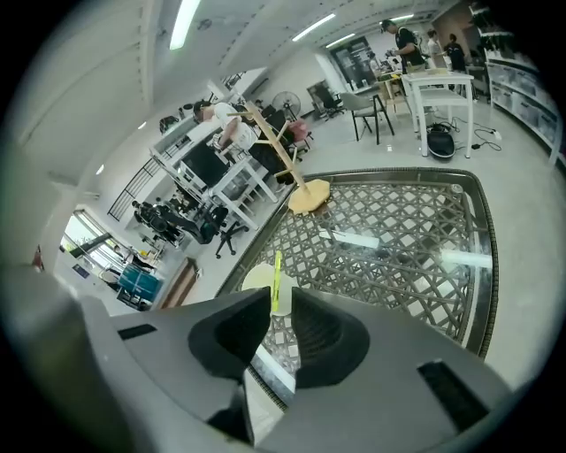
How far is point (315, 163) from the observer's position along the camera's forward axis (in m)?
2.07

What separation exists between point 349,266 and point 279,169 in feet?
5.37

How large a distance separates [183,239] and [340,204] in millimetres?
3932

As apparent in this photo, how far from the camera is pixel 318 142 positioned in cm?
261.3

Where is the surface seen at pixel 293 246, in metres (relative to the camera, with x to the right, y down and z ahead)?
(0.026, 0.064, 0.383)

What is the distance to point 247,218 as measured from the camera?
1.67 m

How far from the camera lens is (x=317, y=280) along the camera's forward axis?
0.915 feet

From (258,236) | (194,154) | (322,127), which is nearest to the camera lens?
(258,236)

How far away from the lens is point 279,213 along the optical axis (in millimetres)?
510

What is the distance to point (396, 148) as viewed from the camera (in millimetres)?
1201

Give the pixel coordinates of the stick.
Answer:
[276,282]

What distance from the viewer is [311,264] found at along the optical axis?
0.31 m

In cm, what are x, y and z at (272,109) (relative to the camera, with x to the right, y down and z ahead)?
(-22.3, -225.9, 214.6)

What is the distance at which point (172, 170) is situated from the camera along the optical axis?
5.184ft

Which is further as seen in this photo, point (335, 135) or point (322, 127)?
point (322, 127)

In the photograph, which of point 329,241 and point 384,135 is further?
point 384,135

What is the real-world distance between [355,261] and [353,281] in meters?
0.04

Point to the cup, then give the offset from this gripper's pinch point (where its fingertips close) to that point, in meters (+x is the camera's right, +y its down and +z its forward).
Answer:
(254, 280), offset (-0.051, 0.058, 0.140)

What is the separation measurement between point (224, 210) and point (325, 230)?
164.0 centimetres
